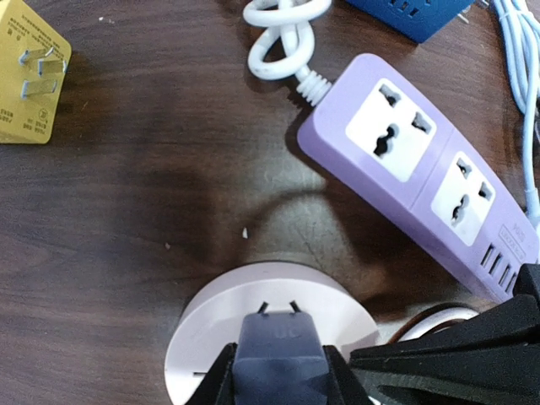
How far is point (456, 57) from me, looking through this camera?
14.4 centimeters.
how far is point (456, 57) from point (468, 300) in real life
16.0 centimeters.
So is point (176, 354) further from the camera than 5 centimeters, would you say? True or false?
True.
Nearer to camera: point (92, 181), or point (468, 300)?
Point (92, 181).
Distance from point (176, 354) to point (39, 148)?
13.4 centimeters.
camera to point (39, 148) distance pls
11.9 centimeters.
